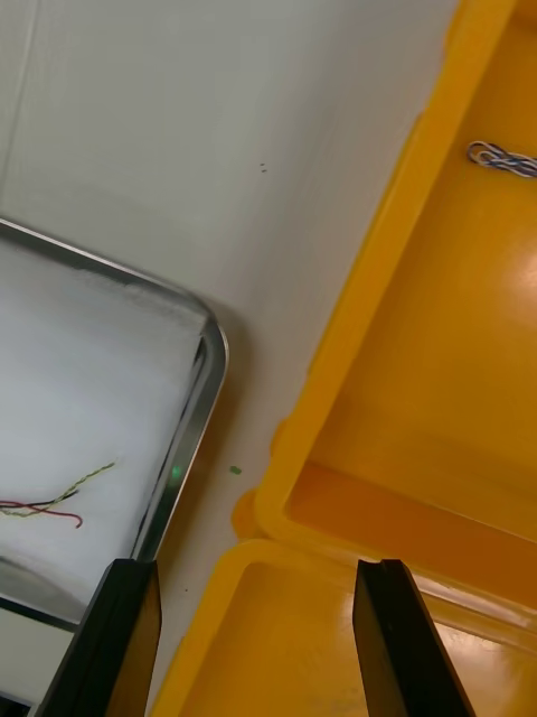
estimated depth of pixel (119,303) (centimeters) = 26.6
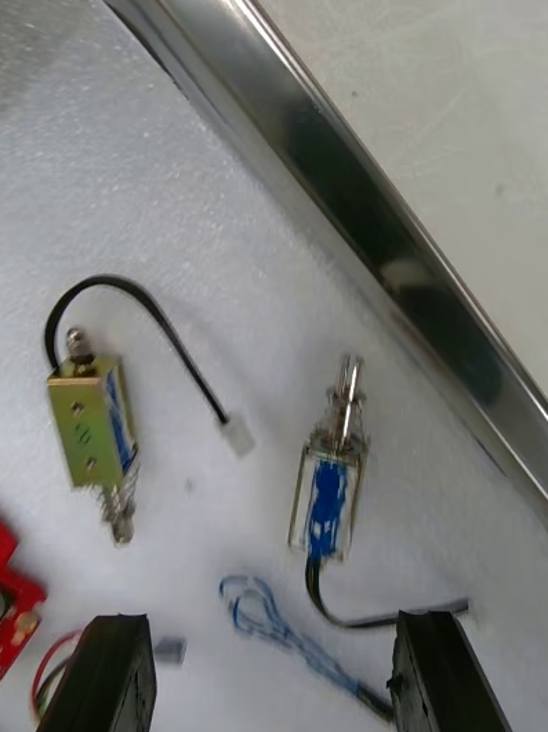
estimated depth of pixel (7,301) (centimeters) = 13.3
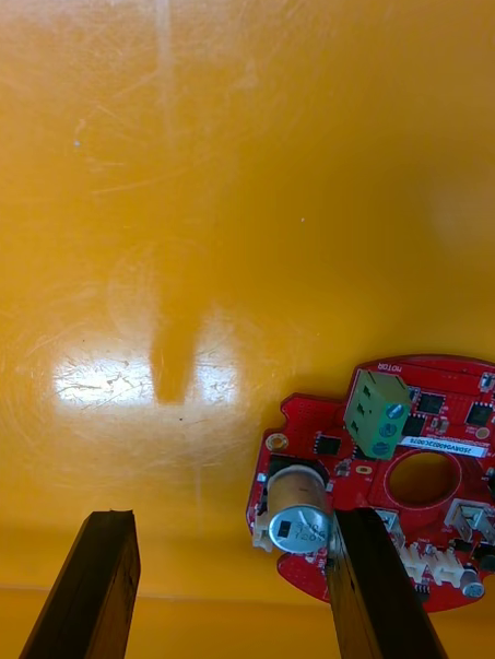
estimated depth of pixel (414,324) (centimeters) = 10.6
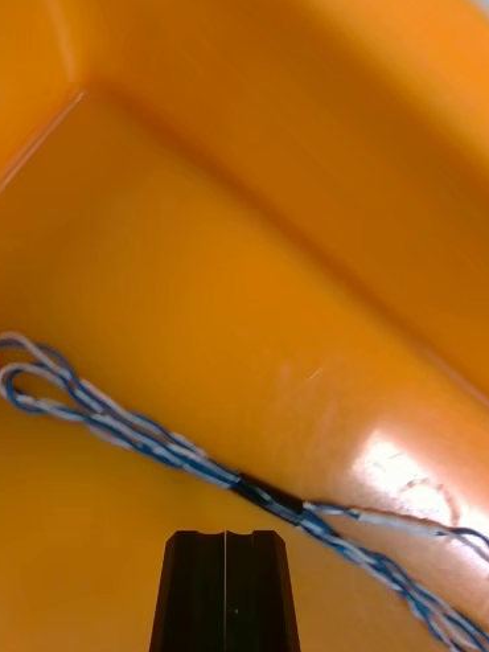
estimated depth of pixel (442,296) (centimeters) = 10.4
